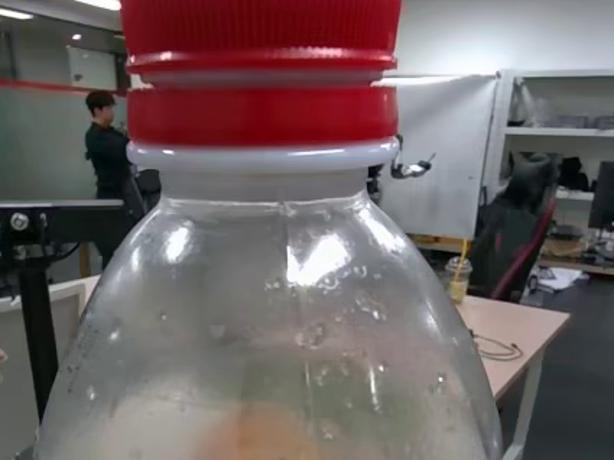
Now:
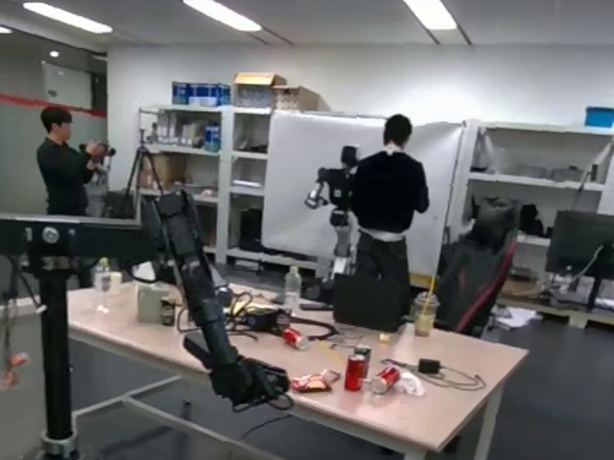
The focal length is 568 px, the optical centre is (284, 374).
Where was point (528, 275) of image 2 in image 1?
[570, 233]
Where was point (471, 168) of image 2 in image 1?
[508, 122]
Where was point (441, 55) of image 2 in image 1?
[473, 3]
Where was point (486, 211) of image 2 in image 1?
[520, 167]
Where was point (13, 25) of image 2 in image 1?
[34, 10]
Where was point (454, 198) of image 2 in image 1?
[490, 156]
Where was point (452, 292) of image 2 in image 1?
[489, 256]
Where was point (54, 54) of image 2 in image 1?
[76, 36]
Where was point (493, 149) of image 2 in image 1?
[531, 100]
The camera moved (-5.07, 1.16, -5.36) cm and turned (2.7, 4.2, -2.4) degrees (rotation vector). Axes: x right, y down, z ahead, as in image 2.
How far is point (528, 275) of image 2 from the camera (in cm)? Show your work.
In image 1: (570, 233)
Lens distortion: small
With the camera's turn undone = (570, 233) rotated by (-2.7, -4.2, 2.4) degrees = (522, 276)
Disparity in x = 522 − 528 = -6 px, too small to triangulate
Depth by eye ≈ 376.5 cm
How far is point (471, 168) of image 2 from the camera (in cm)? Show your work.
In image 1: (508, 122)
Lens distortion: small
With the camera's turn undone = (508, 122) rotated by (-2.7, -4.2, 2.4) degrees = (467, 168)
Disparity in x = 467 − 471 = -4 px, too small to triangulate
Depth by eye ≈ 606.8 cm
